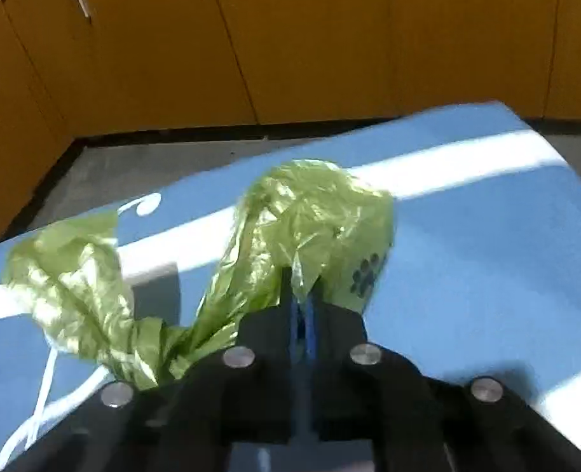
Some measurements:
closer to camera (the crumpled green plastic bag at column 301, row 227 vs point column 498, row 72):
crumpled green plastic bag at column 301, row 227
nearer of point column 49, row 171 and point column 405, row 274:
point column 405, row 274
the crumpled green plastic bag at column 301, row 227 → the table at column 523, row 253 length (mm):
93
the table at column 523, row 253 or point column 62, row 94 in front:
table at column 523, row 253
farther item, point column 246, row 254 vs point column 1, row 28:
point column 1, row 28
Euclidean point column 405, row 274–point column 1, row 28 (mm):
1359
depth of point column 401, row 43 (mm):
747
